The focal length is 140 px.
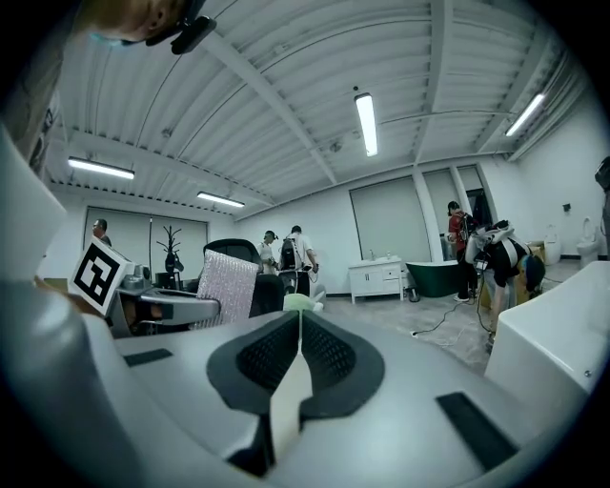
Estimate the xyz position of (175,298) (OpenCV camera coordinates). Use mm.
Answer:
(-155, 70, 133)

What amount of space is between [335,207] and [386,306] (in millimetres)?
2469

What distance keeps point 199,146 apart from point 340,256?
137.90 inches

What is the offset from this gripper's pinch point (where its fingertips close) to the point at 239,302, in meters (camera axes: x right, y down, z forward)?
(-0.093, 0.043, 0.096)

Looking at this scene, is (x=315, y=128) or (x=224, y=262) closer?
(x=224, y=262)

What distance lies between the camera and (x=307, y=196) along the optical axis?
3.816 meters

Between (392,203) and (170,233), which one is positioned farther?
(392,203)

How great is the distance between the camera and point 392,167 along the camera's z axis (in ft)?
8.687

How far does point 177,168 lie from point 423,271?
454.9cm

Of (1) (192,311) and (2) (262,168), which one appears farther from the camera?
(2) (262,168)

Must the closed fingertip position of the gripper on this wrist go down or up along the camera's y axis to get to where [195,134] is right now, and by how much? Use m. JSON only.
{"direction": "up", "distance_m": 1.547}

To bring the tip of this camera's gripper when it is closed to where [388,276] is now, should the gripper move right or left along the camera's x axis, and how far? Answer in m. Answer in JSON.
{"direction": "right", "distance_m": 1.585}

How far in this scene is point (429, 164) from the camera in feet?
7.959

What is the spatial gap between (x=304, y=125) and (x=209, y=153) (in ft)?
5.233

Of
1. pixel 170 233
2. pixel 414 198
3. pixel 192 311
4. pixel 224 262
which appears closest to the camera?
pixel 192 311

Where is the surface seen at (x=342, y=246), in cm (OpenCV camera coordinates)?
(92.3, 12.5, 333.4)

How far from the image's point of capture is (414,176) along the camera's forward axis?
8.612 feet

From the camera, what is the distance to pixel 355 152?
2.408m

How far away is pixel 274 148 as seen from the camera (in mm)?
2136

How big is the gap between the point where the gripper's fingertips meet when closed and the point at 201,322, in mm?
153

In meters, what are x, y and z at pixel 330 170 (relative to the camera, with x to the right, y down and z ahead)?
(0.543, -1.457, 2.740)

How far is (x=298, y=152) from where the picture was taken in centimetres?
230.6

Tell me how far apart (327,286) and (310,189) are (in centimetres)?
248.7

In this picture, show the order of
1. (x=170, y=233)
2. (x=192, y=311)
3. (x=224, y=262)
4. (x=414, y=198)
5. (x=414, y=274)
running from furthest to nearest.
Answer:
(x=414, y=198) → (x=414, y=274) → (x=170, y=233) → (x=224, y=262) → (x=192, y=311)

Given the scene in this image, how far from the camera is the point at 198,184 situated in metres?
2.682

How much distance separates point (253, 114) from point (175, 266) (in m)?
2.337

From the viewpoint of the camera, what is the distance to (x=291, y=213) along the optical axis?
3.992 m
